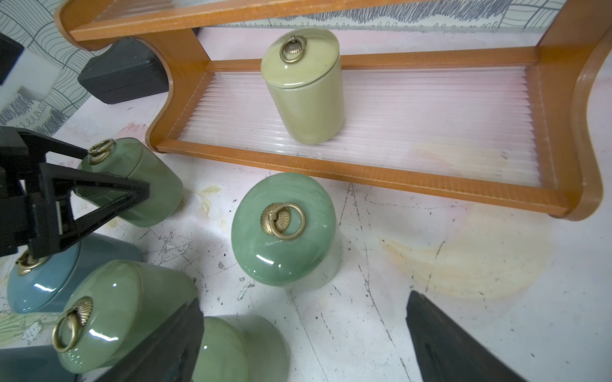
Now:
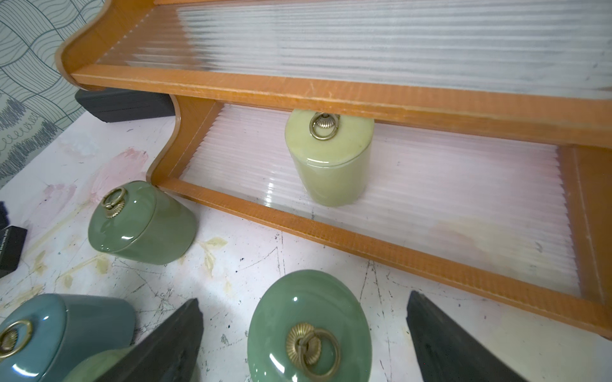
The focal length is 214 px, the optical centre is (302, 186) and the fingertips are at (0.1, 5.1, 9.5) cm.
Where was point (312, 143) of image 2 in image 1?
[284, 68]
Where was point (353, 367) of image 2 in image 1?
[317, 230]
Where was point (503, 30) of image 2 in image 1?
out of view
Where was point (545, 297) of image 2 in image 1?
[504, 189]
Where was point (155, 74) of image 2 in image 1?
[140, 17]
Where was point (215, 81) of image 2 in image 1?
[191, 10]
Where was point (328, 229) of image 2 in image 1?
[309, 161]
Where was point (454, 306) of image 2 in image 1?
[426, 215]
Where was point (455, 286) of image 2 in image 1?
[423, 192]
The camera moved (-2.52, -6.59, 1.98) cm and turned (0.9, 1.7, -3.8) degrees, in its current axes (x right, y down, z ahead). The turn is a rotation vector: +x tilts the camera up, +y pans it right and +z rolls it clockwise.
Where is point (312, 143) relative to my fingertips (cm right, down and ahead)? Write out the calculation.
Match in image 1: (284, 68)
Lens distortion: small, but non-square pixels can throw off triangulation
Estimated depth ≈ 17.7 cm
Right of the camera ≈ 0.8 cm
Down from the camera ≈ -3.4 cm
From the fingertips = (right, down, depth) − fingertips = (0.8, -3.4, 17.7) − (0.1, 5.1, 9.5) = (0.7, -8.5, 8.2) cm
Would the fingertips close on that exact spot? no
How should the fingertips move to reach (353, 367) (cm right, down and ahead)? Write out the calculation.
Match in image 1: (317, 230)
Lens distortion: small
Without the rotation = (317, 230) rotated by (-0.9, -1.7, 3.8) degrees = (308, 234)
Parallax in y = 234 − 367 = -133 px
Pixels from centre = 234 − 186 = 48 px
Depth = (focal length × move down − pixels from centre × move ahead) / parallax = (214 × (-6.59) − 48 × 1.98) / (-133) = (-1410.26 − 95.04) / (-133) = -1505.3 / (-133) = 11.3 cm
Right of the camera ≈ 2.7 cm
Down from the camera ≈ 8.9 cm
From the fingertips = (right, down, depth) − fingertips = (2.7, 8.9, 11.3) − (0.1, 5.1, 9.5) = (2.6, 3.8, 1.8) cm
Would the fingertips close on that exact spot? no
